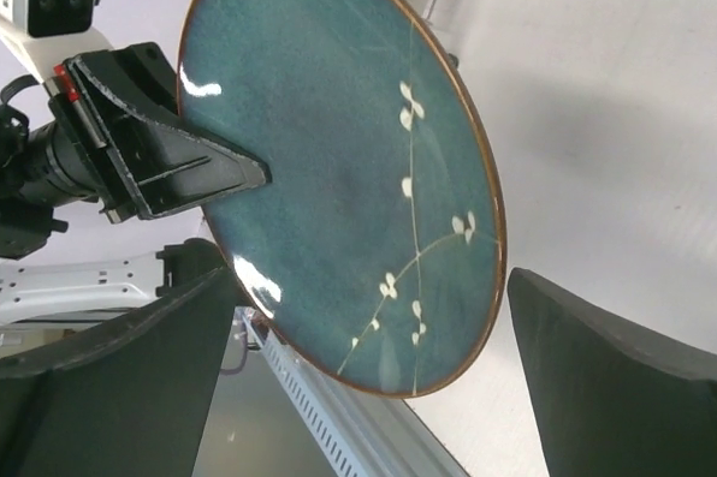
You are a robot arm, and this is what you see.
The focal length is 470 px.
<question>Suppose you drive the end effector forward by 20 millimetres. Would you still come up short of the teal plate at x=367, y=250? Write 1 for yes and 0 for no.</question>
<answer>1</answer>
